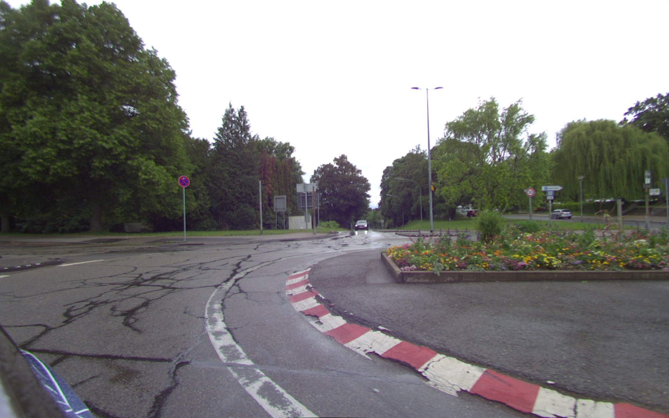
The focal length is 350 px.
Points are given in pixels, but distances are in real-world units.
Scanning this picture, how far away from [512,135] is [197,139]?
3772cm

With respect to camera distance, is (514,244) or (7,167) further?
(7,167)

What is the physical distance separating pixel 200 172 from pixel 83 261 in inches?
1004

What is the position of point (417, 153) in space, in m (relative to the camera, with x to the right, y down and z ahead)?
(20.05, -12.00, 78.72)

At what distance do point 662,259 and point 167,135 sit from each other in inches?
1017

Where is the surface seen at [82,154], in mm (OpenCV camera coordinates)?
(-14951, -3158, 21055)

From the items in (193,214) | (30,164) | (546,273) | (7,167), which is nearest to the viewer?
(546,273)

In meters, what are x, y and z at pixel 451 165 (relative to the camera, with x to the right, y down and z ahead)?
(14.78, -4.95, 41.94)

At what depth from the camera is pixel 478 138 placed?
46.7 m

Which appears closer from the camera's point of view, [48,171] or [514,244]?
[514,244]

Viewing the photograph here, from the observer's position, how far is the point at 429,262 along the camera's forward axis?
6489mm

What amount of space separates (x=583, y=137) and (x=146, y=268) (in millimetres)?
60303

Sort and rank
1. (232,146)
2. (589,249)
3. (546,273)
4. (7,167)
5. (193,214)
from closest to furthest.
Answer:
1. (546,273)
2. (589,249)
3. (7,167)
4. (193,214)
5. (232,146)

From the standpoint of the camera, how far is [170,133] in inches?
982

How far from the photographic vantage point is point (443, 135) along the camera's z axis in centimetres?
4675

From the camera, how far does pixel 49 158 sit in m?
19.9

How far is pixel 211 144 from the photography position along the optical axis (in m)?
35.6

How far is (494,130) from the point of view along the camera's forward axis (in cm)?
4126

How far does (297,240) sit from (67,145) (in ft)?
49.5

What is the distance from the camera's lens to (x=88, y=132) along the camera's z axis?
20.8 meters

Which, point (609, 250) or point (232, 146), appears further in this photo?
point (232, 146)

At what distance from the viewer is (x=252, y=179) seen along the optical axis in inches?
1392

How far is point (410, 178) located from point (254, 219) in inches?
1970
